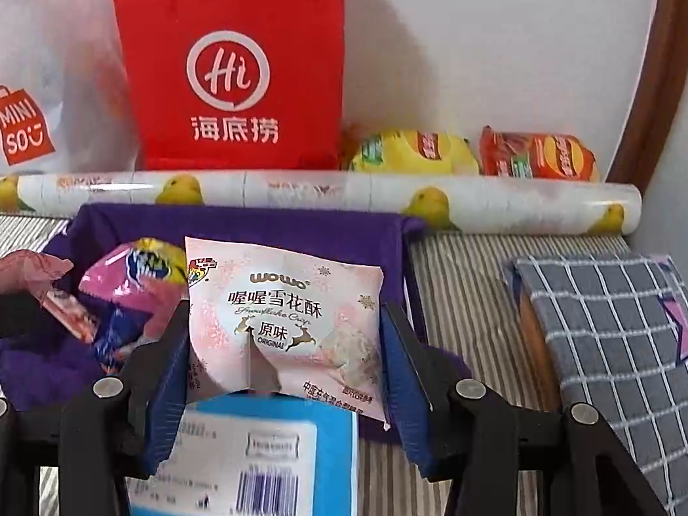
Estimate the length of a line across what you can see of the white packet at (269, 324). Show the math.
Actual span ≈ 5.2 cm
Opposite edges: (192, 310), (379, 345)
Span in the image = √((379 − 192)² + (345 − 310)²) = 190 px
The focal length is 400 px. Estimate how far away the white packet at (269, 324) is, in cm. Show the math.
Depth = focal length × actual span ÷ span in the image = 400 × 5.2 ÷ 190 = 10.9 cm
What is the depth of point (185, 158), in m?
0.45
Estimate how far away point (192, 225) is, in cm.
39.6
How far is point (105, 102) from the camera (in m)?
0.42
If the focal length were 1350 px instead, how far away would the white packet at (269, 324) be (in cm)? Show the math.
Depth = focal length × actual span ÷ span in the image = 1350 × 5.2 ÷ 190 = 36.9 cm
